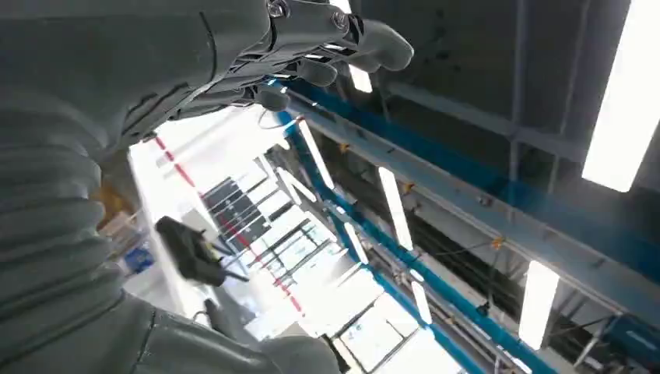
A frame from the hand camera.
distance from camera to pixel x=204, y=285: 78 centimetres
